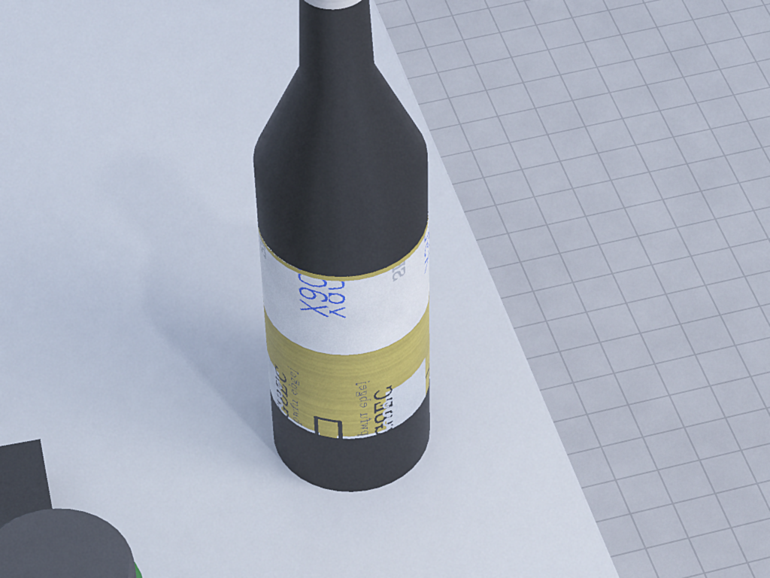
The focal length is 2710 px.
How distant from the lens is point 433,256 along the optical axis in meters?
1.391

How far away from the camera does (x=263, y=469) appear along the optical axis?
1298mm

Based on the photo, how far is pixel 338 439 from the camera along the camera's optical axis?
4.131ft

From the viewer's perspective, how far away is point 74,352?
4.430 ft

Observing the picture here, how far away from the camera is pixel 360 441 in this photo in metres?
1.260

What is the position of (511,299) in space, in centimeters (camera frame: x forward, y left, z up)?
(232.0, -10.8, -0.9)

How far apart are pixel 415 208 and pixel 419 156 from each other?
0.075ft

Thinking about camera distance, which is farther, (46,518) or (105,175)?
(105,175)

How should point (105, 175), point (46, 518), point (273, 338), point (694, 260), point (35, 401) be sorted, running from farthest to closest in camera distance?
1. point (694, 260)
2. point (105, 175)
3. point (35, 401)
4. point (273, 338)
5. point (46, 518)

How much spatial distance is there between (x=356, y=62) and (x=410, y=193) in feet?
0.231

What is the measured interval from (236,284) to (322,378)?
0.537 feet

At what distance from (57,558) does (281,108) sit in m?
0.216

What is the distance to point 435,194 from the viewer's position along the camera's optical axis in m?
1.421

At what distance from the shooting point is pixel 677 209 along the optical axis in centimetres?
238.9

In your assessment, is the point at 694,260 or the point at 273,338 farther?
the point at 694,260

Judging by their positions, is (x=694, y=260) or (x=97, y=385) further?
(x=694, y=260)

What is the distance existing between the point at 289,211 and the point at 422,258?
3.01 inches

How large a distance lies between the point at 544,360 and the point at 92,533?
1.216m

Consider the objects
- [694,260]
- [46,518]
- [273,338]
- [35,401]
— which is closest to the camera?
[46,518]

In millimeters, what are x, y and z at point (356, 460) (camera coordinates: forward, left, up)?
(1271, 14, -81)

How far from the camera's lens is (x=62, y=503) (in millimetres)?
1286

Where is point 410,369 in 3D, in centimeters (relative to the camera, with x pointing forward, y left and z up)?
(124.3, -1.2, -3.7)

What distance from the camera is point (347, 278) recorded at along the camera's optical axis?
1.178 metres
